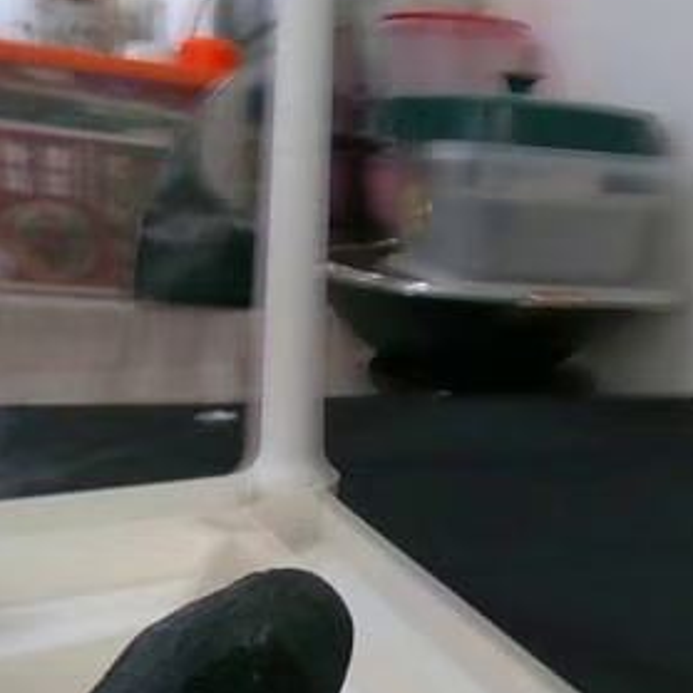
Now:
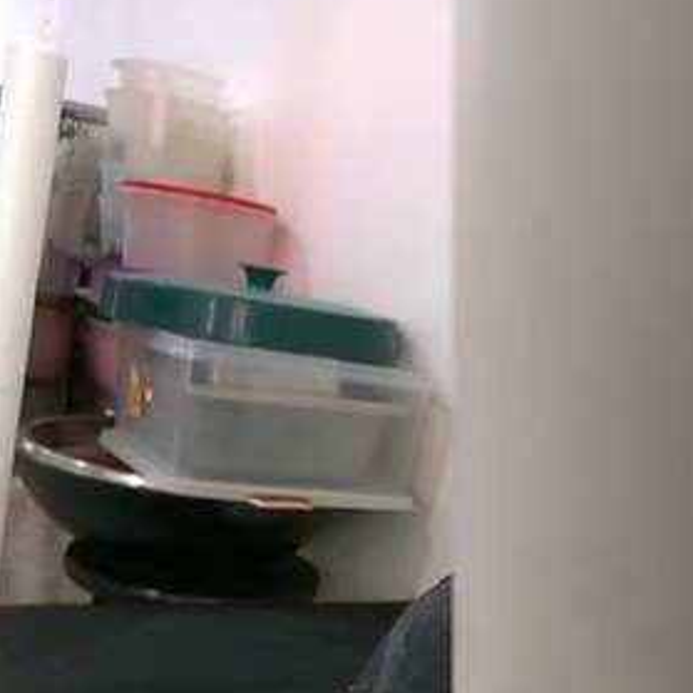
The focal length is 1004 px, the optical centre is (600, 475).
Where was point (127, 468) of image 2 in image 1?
[415, 278]
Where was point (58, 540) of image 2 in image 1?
[361, 357]
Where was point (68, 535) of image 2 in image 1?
[369, 350]
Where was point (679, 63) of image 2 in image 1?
out of view
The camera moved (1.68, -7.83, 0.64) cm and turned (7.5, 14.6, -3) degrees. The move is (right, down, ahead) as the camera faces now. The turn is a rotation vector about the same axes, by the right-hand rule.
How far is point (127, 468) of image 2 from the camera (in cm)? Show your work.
Match in image 1: (415, 278)
Lens distortion: small
Corrected for the turn = (415, 278) rotated by (-7.5, -14.6, 3) degrees = (145, 385)
Parallax in y = 385 - 468 = -83 px
Pixels from centre = 385 - 475 = -90 px
Depth = (focal length × move down - pixels from centre × move ahead) / parallax = (1004 × (-7.83) - (-90) × 0.64) / (-83) = (-7861.32 - (-57.6)) / (-83) = -7803.72 / (-83) = 94.0 cm
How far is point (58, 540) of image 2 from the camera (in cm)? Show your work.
Match in image 1: (361, 357)
Lens distortion: small
Corrected for the turn = (361, 357) rotated by (-7.5, -14.6, 3) degrees = (73, 464)
Parallax in y = 464 - 540 = -76 px
Pixels from centre = 464 - 475 = -11 px
Depth = (focal length × move down - pixels from centre × move ahead) / parallax = (1004 × (-7.83) - (-11) × 0.64) / (-76) = (-7861.32 - (-7.04)) / (-76) = -7854.28 / (-76) = 103.3 cm
